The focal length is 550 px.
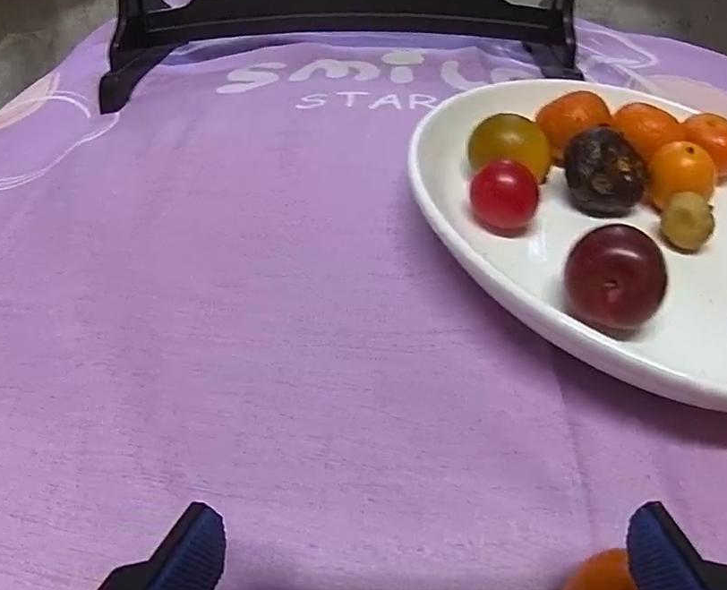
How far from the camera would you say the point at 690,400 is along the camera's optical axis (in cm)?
14.7

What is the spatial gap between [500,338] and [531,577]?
0.089 meters

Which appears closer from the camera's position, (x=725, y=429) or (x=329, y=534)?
(x=329, y=534)

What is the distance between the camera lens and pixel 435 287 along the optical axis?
21.6 centimetres

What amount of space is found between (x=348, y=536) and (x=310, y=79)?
31.5cm

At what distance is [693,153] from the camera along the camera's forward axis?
23.0 centimetres

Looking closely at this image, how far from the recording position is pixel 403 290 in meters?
0.215

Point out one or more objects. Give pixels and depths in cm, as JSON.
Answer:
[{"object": "purple tablecloth", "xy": [165, 312], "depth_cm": 20.7}, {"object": "yellow-green tomato", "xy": [509, 142], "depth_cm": 23.8}, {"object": "red cherry tomato", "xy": [505, 198], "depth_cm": 22.0}, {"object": "dark plum", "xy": [614, 274], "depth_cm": 17.1}]

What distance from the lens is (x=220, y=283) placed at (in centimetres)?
21.9

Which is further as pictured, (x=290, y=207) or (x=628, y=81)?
(x=628, y=81)

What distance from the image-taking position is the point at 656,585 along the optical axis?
84mm

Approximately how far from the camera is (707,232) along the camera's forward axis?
217mm

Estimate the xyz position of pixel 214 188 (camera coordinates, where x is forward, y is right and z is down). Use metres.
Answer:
(0.268, -0.075, -0.055)

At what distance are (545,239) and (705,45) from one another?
104.5cm

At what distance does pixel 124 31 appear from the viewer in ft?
1.230

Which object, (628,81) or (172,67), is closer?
(628,81)

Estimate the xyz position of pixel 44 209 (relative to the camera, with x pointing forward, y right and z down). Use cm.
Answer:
(26.4, -17.6, -5.2)

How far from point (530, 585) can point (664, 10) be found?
1.135 meters
